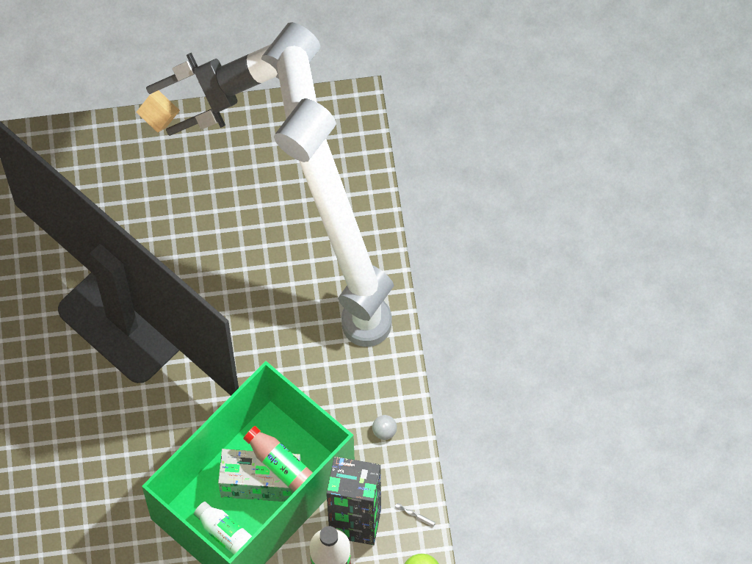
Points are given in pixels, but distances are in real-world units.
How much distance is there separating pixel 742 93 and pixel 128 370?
1.89 m

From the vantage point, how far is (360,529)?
4.19 meters

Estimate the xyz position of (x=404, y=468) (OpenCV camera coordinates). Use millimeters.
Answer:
(49, 323, 4309)

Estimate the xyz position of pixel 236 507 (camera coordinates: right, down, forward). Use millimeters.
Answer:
(-239, 387, 4279)

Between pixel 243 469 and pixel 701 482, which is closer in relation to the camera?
pixel 243 469

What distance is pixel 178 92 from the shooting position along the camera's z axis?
5.67 metres

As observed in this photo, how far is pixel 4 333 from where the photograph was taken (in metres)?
4.42

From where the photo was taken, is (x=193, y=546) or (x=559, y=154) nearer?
(x=193, y=546)

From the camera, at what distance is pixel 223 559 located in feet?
13.38

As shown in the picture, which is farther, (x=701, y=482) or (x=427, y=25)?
(x=427, y=25)

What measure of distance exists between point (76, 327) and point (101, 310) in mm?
54

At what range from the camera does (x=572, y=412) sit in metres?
5.35

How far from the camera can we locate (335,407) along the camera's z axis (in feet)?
14.29

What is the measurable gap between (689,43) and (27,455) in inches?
82.50

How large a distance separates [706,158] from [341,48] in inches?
34.16

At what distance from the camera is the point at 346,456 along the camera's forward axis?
165.61 inches

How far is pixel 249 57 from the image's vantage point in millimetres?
4069
